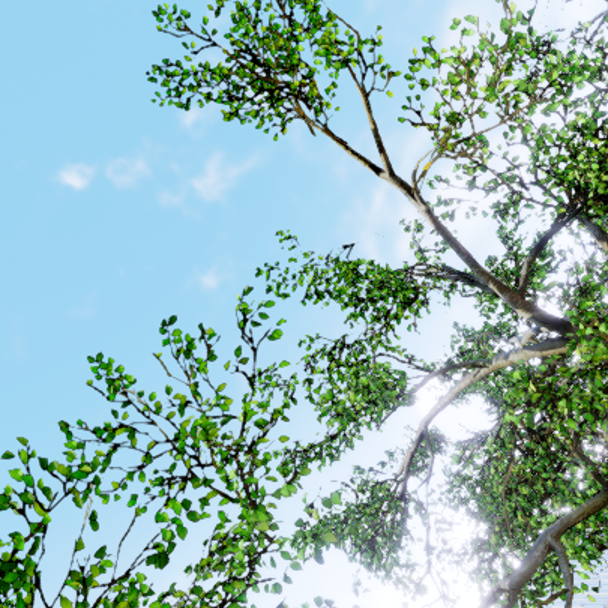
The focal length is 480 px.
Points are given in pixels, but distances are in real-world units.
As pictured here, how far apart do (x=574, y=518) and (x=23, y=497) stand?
7718 mm

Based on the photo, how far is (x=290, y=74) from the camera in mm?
8251

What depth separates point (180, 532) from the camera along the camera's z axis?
12.9ft

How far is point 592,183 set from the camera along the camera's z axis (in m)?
7.65

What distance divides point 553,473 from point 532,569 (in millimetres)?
2977

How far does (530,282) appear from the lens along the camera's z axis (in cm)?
1559

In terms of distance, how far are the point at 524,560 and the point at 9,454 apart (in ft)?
24.1

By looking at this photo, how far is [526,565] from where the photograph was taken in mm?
7794

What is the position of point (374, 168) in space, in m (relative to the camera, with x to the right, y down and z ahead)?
(1.26, -2.59, 8.96)

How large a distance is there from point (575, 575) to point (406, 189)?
30628 millimetres

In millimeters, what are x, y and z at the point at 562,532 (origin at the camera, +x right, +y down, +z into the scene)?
(3788, 3337, 7950)

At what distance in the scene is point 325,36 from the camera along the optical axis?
22.1 ft

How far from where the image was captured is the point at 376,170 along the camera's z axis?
8.97m

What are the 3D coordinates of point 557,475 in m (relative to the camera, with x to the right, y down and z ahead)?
(4.37, 2.92, 9.24)

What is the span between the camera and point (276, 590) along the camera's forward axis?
571cm

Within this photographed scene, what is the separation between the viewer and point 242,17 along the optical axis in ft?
26.4
